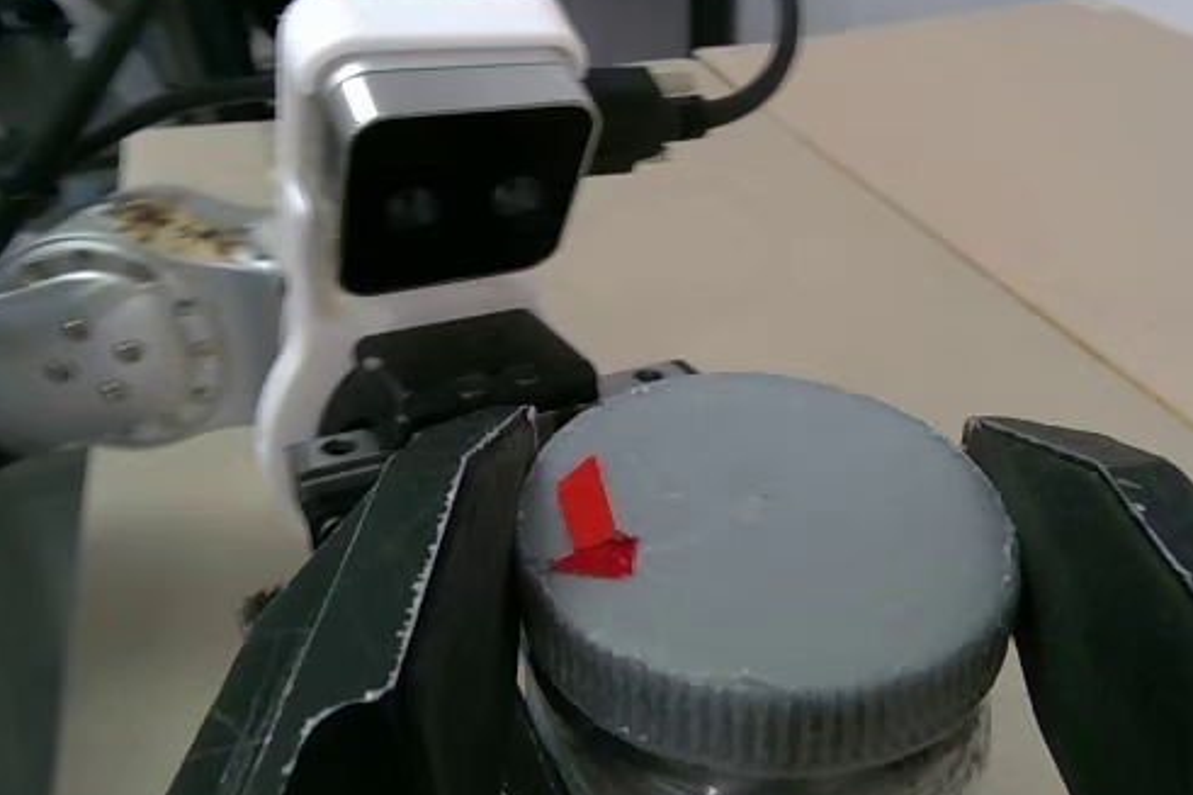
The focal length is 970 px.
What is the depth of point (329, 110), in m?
0.14
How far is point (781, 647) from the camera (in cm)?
7.6
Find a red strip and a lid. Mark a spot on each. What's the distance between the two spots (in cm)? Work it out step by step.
Red strip: pixel (601, 550), depth ≈ 8.4 cm
Lid: pixel (800, 616), depth ≈ 7.9 cm
Offset in the image plane ≈ 1.7 cm
Depth offset = 8.4 − 7.9 = 0.5 cm
Distance = √(offset in the image plane² + depth offset²) = √(1.7² + 0.5²) = 1.8 cm
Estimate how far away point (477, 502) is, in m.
0.08
